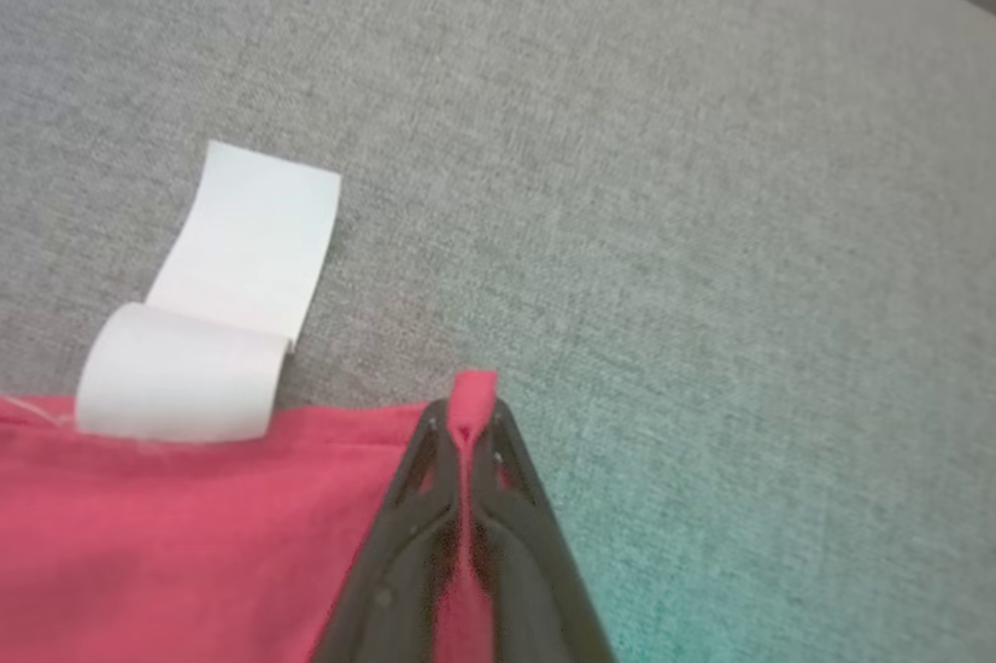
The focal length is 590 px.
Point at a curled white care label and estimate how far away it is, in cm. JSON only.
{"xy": [185, 361], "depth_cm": 8.9}
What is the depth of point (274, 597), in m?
0.09
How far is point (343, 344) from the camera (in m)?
0.11
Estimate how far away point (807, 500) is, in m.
0.12
